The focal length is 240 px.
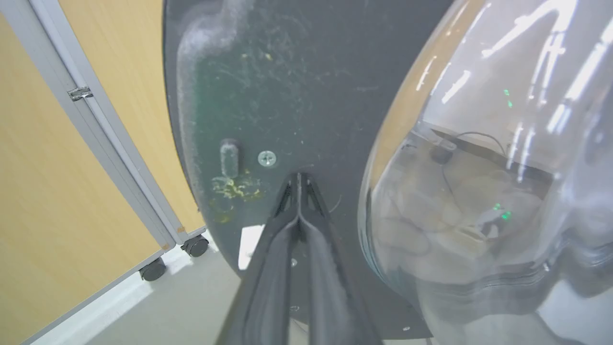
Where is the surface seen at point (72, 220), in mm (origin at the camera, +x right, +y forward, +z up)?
(-448, 433, -104)

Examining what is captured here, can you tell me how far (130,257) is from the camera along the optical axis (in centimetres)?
52.0

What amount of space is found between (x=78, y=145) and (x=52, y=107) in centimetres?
6.8

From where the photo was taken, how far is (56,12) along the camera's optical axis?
0.936 feet

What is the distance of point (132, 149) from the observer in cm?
41.5

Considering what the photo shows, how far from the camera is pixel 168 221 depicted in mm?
529

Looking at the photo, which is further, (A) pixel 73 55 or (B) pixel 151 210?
(B) pixel 151 210

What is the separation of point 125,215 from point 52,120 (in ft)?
0.706

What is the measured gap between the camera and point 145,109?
1.294ft

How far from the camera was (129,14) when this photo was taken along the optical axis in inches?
12.64

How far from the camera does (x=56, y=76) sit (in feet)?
1.048

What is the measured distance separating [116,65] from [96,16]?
6.7cm

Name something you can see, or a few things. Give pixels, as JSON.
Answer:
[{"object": "washing machine door", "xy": [297, 86]}, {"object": "glass bowl", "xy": [478, 191]}]

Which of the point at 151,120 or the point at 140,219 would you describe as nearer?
the point at 151,120

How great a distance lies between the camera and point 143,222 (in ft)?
1.630

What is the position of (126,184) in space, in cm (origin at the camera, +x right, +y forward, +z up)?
(-34.1, 44.1, -3.4)

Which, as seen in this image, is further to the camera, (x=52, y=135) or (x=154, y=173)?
(x=154, y=173)

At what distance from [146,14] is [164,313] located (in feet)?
2.024
